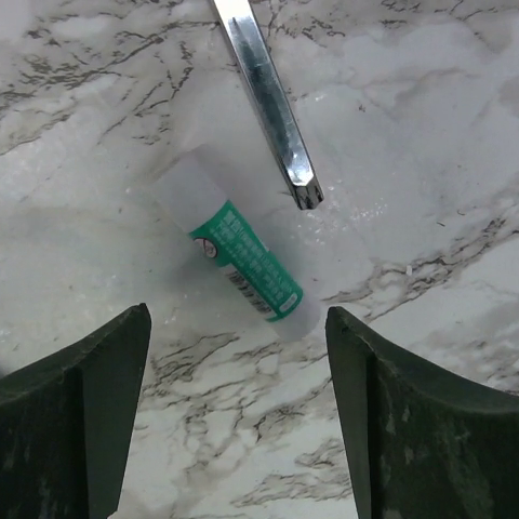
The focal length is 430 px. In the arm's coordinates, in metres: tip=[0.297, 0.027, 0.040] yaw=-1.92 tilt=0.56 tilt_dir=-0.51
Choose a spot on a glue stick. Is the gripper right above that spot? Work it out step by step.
Glue stick: pixel (196, 202)
Spot straight below the gripper: (232, 288)
Offset right in the picture ≈ -0.013 m
Offset up in the picture ≈ 0.038 m
Picture right, in the arm's axes = (cos(yaw), sin(yaw)) = (cos(-1.92), sin(-1.92)) = (-0.342, -0.940)
Picture up, in the arm's axes = (-sin(yaw), cos(yaw)) = (0.940, -0.342)
Move = offset right · picture right + offset up · picture up = -0.013 · (-0.342, -0.940) + 0.038 · (0.940, -0.342) = (0.040, -0.001) m
Goal = tip + move = (0.297, 0.027) + (0.040, -0.001) = (0.337, 0.026) m
Distance to move = √(0.040² + (-0.001)²) = 0.040 m
Lined up (within 0.02 m)? 0.040 ≥ 0.02, so no
